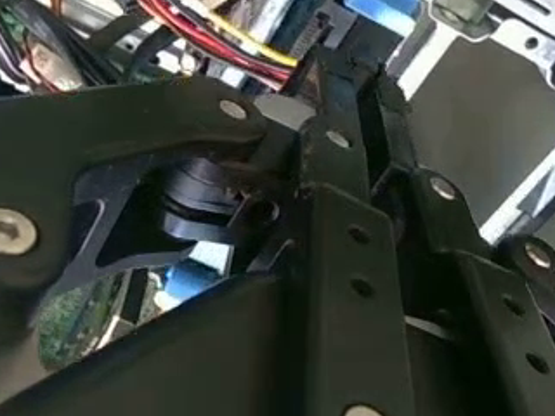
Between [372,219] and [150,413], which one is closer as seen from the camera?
[150,413]

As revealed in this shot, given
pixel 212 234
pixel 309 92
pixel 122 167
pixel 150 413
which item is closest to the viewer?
pixel 150 413

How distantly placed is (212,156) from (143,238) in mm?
16

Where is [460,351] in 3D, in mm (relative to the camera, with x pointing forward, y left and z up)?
(91, -24, -19)

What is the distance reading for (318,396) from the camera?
0.215ft

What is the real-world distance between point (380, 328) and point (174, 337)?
0.074 ft

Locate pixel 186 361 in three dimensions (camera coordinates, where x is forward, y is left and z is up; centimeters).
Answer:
(7.2, 0.9, -1.5)

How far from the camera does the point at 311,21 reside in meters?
0.167

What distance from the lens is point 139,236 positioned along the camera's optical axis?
107mm

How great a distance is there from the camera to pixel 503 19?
15.7 centimetres

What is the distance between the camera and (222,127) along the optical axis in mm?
109

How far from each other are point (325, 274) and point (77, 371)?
0.029 m

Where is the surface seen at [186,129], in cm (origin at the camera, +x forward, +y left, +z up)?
(10.2, 1.3, 1.2)

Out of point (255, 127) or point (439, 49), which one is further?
point (439, 49)

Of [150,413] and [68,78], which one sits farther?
[68,78]

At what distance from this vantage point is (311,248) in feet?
0.278

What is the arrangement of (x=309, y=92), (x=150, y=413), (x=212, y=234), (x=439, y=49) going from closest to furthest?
(x=150, y=413) < (x=212, y=234) < (x=309, y=92) < (x=439, y=49)

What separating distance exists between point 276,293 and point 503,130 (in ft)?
0.539

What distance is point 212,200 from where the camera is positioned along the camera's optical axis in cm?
11.2

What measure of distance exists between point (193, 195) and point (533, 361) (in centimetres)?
5.5

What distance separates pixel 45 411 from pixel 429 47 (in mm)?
132

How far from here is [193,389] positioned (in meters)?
0.069

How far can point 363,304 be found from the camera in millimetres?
80
